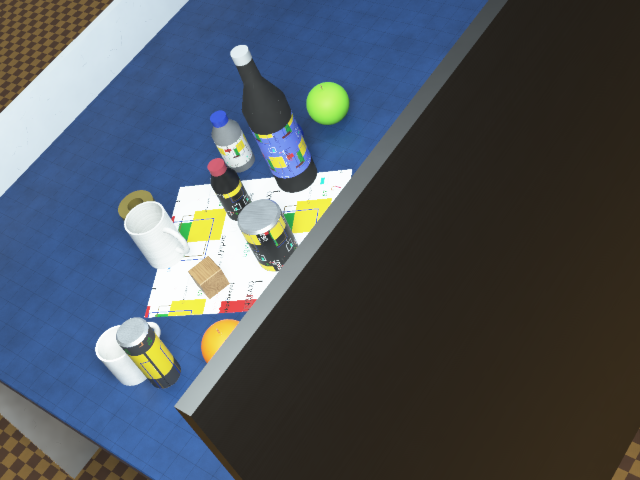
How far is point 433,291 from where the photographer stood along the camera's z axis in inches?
42.64

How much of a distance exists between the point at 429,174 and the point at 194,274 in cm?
70.7

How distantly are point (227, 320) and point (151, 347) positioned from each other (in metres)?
0.12

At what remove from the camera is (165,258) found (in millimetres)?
1679

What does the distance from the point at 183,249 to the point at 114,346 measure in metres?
0.21

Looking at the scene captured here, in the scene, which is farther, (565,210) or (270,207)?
(270,207)

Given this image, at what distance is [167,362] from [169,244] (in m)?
0.24

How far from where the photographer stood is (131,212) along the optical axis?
1669 mm

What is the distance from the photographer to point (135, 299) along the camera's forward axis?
65.94 inches

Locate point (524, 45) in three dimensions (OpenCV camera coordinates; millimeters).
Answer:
(226, -215, 1070)

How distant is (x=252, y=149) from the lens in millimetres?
1823

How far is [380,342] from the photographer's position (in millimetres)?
1022

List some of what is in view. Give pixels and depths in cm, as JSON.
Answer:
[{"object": "bottle", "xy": [231, 142], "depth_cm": 173.7}]

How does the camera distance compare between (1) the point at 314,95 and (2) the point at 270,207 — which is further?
(1) the point at 314,95

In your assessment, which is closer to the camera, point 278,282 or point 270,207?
point 278,282

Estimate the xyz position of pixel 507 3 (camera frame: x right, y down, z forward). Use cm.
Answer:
(19.5, -24.6, 100.9)

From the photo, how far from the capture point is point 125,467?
236.7 cm

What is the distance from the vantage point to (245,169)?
1.79 meters
